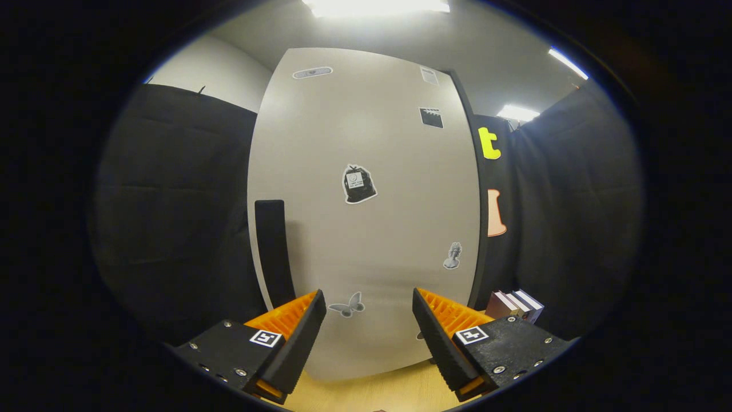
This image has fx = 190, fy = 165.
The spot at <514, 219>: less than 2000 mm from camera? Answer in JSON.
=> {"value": true}
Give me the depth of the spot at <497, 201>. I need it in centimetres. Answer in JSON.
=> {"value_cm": 101.8}
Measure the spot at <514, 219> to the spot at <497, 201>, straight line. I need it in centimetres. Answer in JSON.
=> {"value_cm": 18.5}
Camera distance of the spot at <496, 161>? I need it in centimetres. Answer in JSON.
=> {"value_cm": 109.6}
